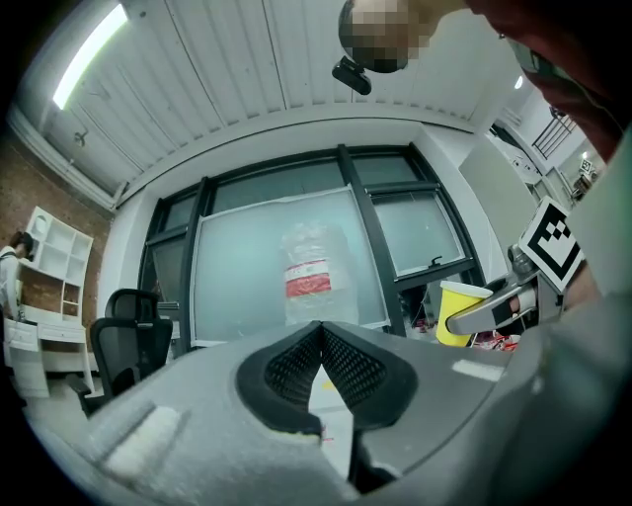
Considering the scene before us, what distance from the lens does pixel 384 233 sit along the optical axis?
1.141 meters

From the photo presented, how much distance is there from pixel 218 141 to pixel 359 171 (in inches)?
60.50

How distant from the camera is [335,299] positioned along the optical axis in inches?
16.86

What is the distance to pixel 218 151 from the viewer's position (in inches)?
47.87

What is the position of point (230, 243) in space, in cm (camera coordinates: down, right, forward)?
(-5.6, -77.0, 120.8)

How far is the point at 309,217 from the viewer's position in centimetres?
124.1

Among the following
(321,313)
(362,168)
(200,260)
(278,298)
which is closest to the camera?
(321,313)

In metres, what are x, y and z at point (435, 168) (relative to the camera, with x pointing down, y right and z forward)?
(-0.850, 1.232, 1.196)

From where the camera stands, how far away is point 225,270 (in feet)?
3.713

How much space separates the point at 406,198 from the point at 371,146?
0.759 m

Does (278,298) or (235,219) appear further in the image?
(235,219)

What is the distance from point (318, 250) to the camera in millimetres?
468

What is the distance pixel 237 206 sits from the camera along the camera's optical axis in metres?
1.453

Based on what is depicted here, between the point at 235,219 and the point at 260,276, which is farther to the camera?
the point at 235,219

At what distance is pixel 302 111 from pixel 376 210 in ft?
4.124

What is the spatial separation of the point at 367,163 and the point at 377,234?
99.4 centimetres

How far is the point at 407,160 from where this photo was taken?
1.526 metres
